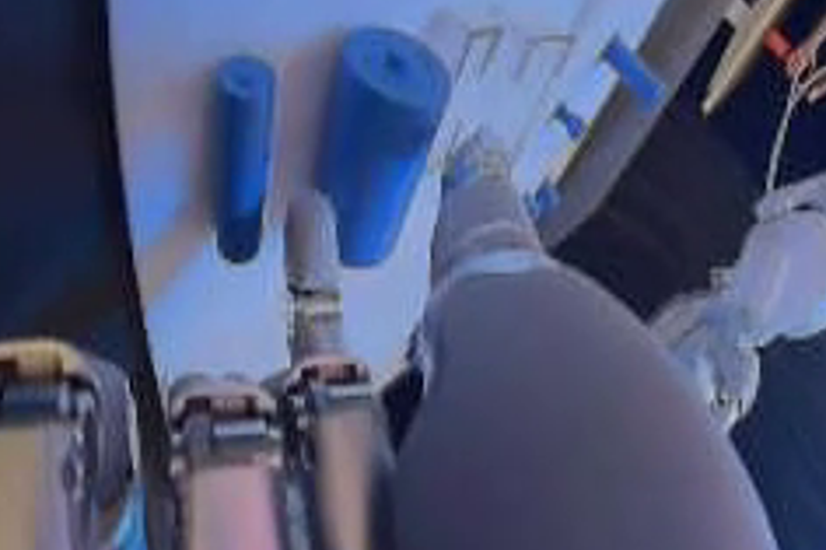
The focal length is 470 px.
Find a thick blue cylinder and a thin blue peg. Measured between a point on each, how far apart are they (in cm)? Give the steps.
Thick blue cylinder: at (379, 141), depth ≈ 12.5 cm
Thin blue peg: at (246, 152), depth ≈ 10.6 cm
Gap across the image ≈ 3.1 cm
Depth gap = 12.5 - 10.6 = 1.9 cm
Distance = sqrt(gap across the image^2 + depth gap^2) = sqrt(3.1^2 + 1.9^2) = 3.6 cm
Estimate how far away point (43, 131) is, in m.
0.080
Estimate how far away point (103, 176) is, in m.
0.099
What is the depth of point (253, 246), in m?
0.131
